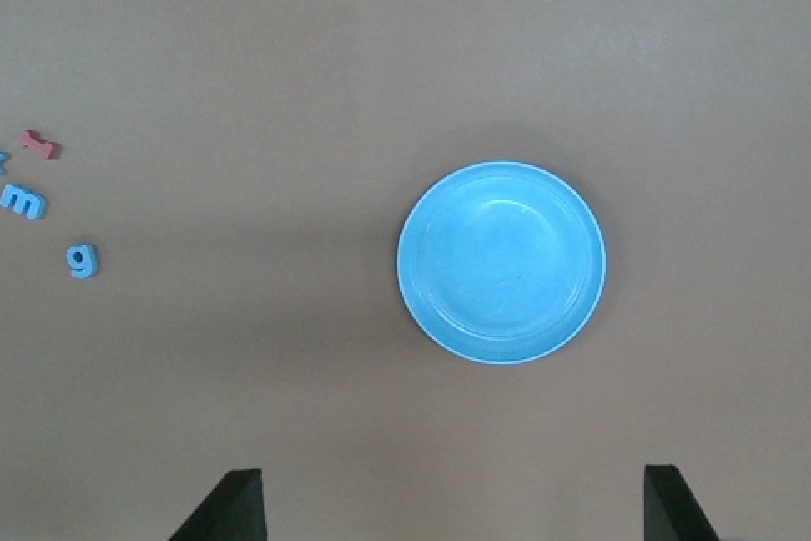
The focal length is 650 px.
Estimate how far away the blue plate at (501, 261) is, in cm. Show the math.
True size ≈ 19.7 cm
Opposite edges: (397, 262), (604, 262)
Size in the image = 604 - 397 = 207 px
Depth = focal length · true size / size in the image = 650 · 19.7 / 207 = 61.9 cm
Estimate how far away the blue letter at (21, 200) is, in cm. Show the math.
True size ≈ 4.0 cm
Opposite edges: (4, 192), (41, 210)
Size in the image = √((41 - 4)² + (210 - 192)²) = 41 px
Depth = focal length · true size / size in the image = 650 · 4.0 / 41 = 63.4 cm
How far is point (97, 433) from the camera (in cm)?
67.8
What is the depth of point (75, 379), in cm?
66.7
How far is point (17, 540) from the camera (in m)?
0.703
